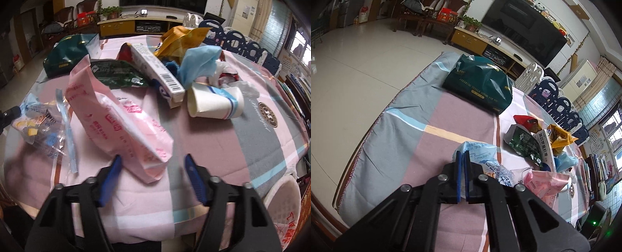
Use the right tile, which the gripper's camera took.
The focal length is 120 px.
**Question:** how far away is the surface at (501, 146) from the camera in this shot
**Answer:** 0.233 m

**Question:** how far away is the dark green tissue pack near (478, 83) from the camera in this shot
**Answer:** 0.241 m

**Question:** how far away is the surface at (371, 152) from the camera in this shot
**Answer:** 0.115 m

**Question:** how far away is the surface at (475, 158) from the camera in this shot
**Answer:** 0.133 m

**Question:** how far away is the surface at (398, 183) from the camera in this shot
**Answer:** 0.118 m

